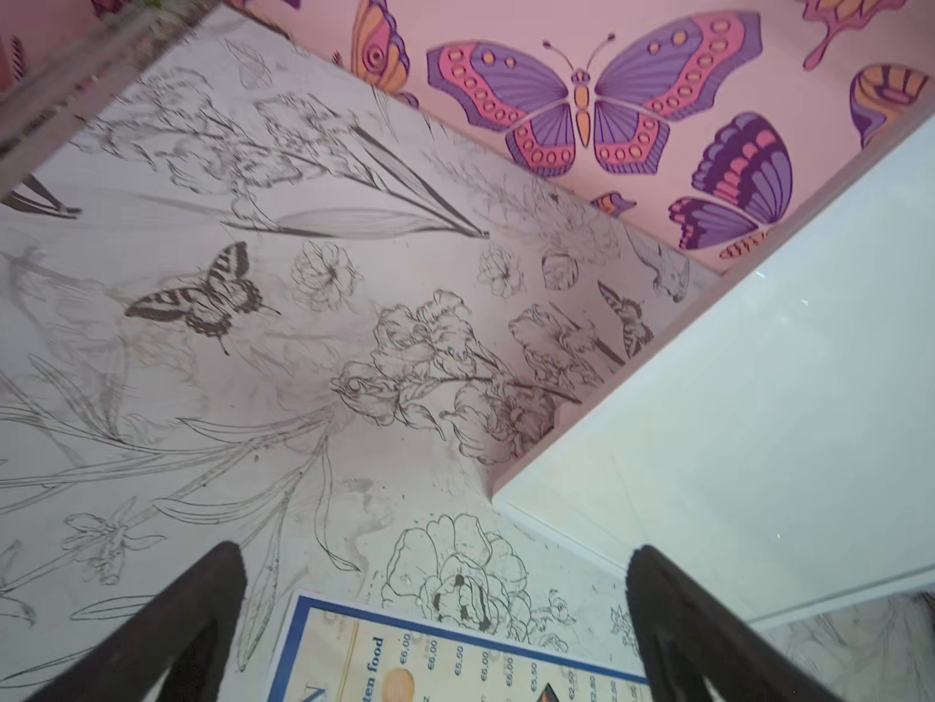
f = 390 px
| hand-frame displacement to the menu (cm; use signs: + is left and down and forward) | +4.9, +16.4, +6.5 |
